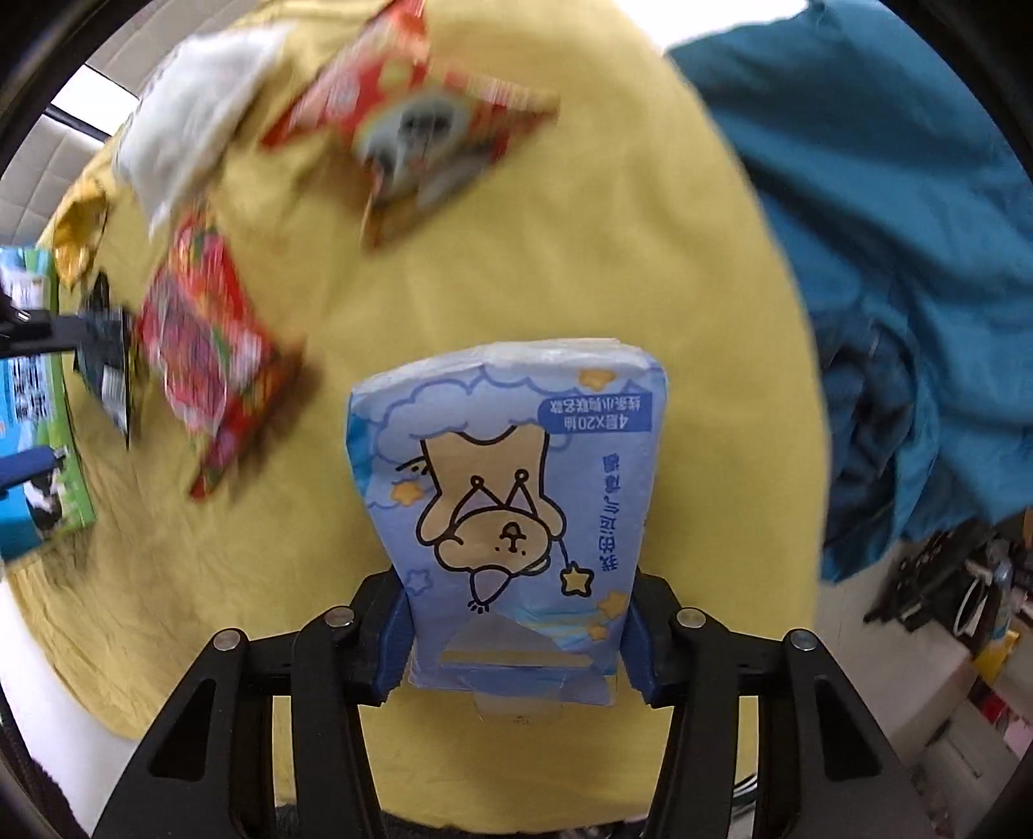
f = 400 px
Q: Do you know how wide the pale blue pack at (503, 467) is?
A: About 2.4 in
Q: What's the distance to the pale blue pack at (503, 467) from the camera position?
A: About 3.0 in
